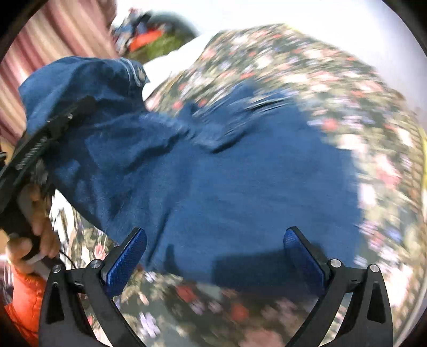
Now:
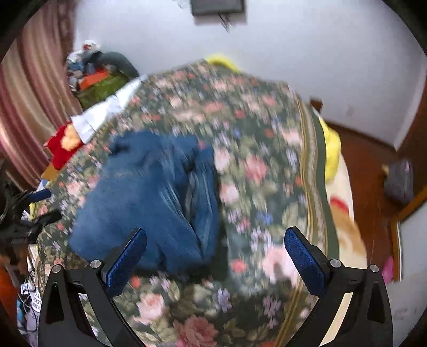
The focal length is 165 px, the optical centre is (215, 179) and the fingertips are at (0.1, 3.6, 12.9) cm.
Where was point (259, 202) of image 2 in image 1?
[392, 216]
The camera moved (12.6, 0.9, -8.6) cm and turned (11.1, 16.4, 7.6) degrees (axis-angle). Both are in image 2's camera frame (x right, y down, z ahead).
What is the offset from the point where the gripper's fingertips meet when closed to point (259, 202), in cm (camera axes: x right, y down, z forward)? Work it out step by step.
Match in image 1: (392, 216)
Lens distortion: too large to triangulate
Depth by eye ≈ 24.8 cm
Right of the camera ≈ 6.8 cm
Down from the camera ≈ 3.5 cm
From the fingertips = (right, down, depth) - fingertips = (6.8, 3.5, 24.8) - (0.1, 3.6, 12.9) = (6.7, -0.1, 11.9) cm
If I closed now, would that point be between the fingertips? no
